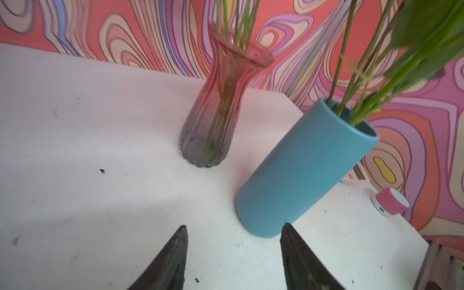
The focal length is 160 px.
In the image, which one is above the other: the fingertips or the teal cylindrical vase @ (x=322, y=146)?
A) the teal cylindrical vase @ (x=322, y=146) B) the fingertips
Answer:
A
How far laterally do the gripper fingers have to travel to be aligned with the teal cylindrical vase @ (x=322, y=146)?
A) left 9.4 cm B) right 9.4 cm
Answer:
B
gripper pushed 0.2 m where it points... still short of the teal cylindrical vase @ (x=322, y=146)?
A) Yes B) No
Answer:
B
